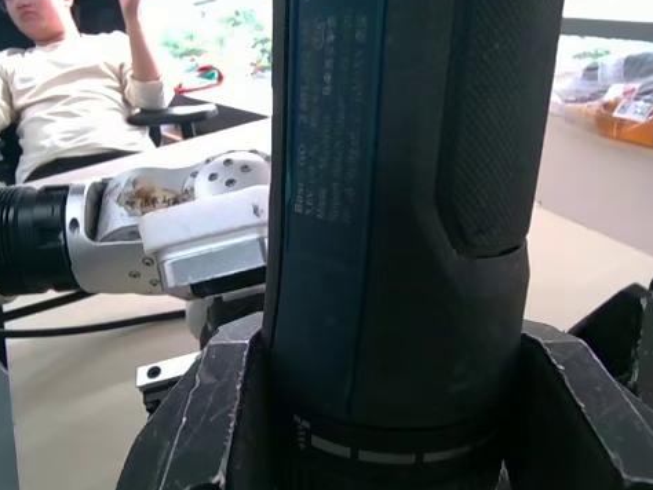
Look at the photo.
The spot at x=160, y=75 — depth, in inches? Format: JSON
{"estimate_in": 54.5}
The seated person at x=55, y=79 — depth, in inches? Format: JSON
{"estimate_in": 59.0}
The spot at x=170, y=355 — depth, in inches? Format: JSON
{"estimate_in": 12.8}
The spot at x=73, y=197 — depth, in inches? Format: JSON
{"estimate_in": 10.9}
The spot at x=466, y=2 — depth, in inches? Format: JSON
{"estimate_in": 2.3}
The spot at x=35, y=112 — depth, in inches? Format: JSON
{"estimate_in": 57.2}
